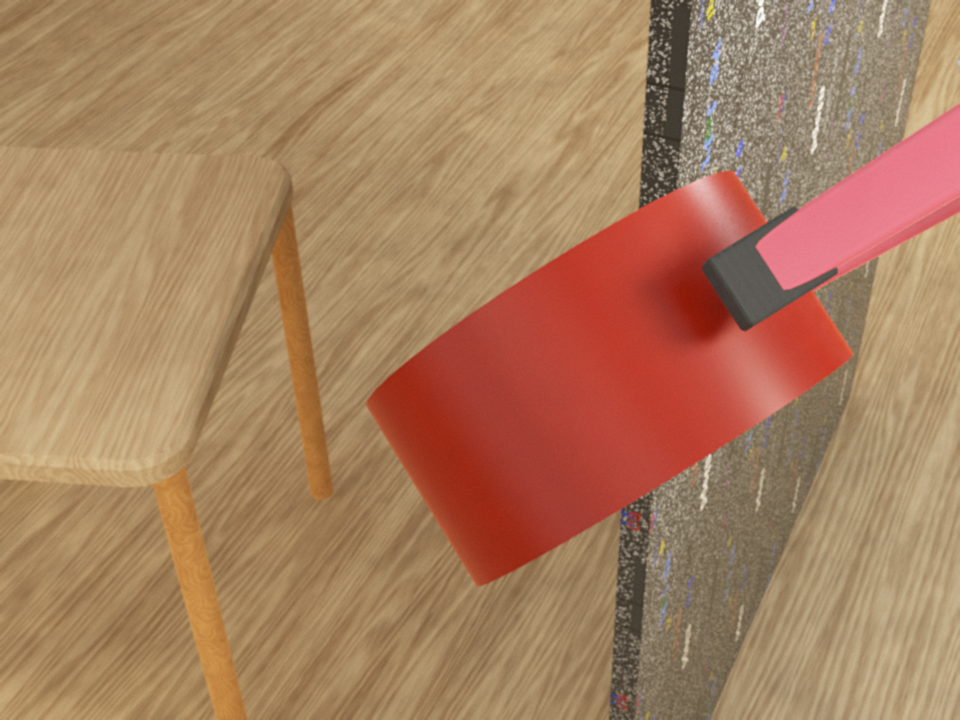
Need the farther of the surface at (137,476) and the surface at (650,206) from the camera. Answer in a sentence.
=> Of the surface at (137,476) and the surface at (650,206), the camera is farther from the surface at (137,476).
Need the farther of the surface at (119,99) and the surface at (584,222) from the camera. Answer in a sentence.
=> Of the surface at (119,99) and the surface at (584,222), the camera is farther from the surface at (119,99).
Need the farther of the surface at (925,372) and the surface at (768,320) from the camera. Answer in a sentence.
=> Of the surface at (925,372) and the surface at (768,320), the camera is farther from the surface at (925,372).
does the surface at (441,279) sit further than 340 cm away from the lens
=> no
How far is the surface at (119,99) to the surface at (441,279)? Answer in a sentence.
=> The surface at (441,279) lies at a distance from the surface at (119,99) of about 78 cm.
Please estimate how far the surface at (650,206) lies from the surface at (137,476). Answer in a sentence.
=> In the real scene, the surface at (650,206) and the surface at (137,476) are separated by 84 cm, point to point.
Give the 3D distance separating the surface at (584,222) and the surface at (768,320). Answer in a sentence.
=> The real-world distance between the surface at (584,222) and the surface at (768,320) is approximately 179 cm.
